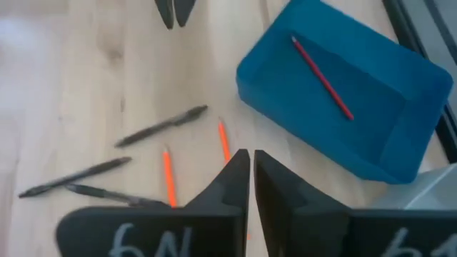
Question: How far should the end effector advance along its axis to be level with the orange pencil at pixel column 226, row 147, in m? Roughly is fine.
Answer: 0.21

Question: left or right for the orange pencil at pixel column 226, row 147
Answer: left

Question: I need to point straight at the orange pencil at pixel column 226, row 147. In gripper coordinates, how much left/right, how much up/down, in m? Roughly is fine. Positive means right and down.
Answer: (-0.01, 0.09)

